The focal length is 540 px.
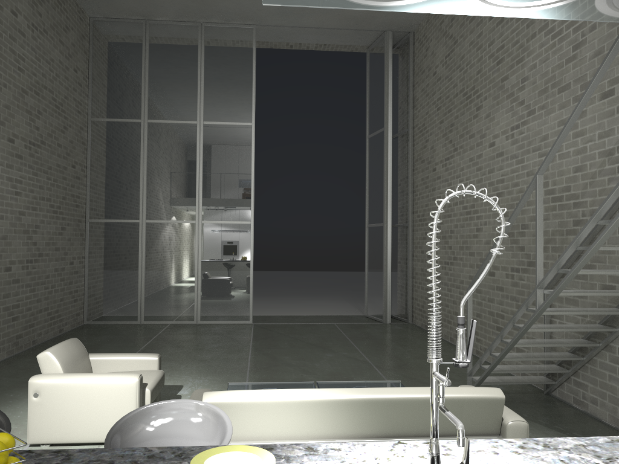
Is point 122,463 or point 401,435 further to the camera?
point 401,435

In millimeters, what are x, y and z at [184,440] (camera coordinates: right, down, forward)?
(-478, 800, 2054)

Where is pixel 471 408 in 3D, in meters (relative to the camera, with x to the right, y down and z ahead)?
(0.97, 1.05, 3.20)

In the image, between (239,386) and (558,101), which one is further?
(558,101)

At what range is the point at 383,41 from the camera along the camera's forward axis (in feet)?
36.5

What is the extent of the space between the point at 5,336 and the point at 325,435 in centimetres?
579

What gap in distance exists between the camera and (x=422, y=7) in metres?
1.06

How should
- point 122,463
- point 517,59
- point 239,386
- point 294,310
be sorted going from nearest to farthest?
point 122,463, point 239,386, point 517,59, point 294,310

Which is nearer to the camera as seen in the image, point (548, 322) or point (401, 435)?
point (401, 435)

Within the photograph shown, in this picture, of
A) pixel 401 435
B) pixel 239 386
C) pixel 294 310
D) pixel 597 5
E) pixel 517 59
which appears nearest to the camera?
pixel 597 5

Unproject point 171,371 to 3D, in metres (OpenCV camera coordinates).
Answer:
(-1.69, 1.72, 6.58)

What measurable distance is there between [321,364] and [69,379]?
361 cm

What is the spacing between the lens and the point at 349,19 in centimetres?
1047

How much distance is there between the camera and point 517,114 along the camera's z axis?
6.55 metres

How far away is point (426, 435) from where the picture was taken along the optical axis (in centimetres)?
323

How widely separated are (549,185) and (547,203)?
0.20 metres

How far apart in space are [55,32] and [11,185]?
3034 millimetres

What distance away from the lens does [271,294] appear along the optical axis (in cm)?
1701

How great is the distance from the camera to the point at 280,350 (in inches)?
315

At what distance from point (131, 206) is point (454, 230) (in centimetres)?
612

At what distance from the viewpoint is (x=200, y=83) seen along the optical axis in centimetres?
1067

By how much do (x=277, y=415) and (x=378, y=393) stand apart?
1.97ft

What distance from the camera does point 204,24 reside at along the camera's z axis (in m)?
10.7
